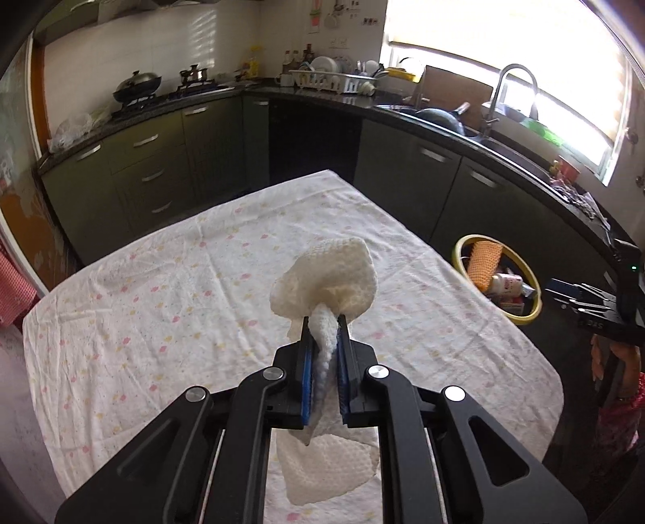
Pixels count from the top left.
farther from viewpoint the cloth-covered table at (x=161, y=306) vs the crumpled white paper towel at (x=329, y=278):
the cloth-covered table
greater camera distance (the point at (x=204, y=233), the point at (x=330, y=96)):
the point at (x=330, y=96)
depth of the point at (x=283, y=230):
35.0 cm
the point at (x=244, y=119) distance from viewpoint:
129.8 cm
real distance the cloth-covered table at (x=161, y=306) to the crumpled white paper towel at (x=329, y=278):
23.5 cm
